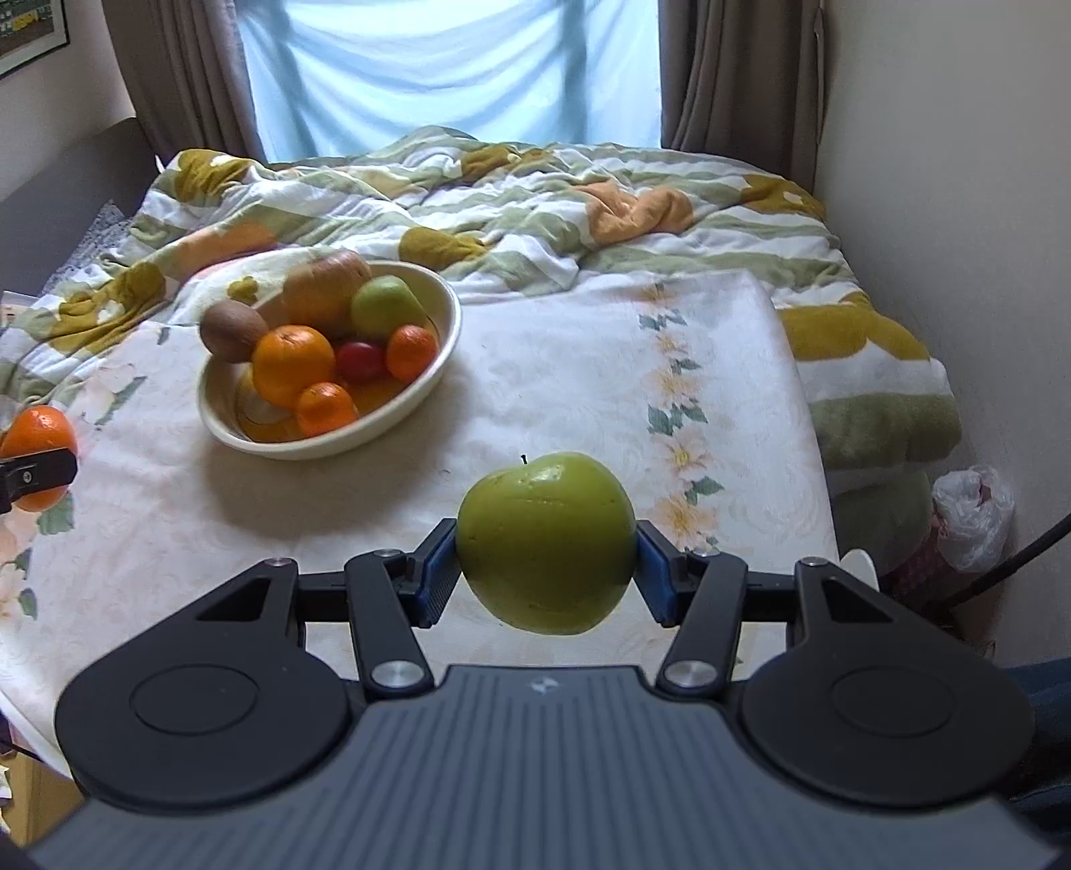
If the photo were cut vertically halfway between the kiwi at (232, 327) and the green apple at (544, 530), would the kiwi be on the right or left piece? Answer: left
If I nudge the green apple away from the kiwi, which way does it travel in the photo, left or right? Answer: right
In a y-up frame laid over the photo, is the y component of the offset vector from the green apple toward the kiwi positive or negative? Answer: positive
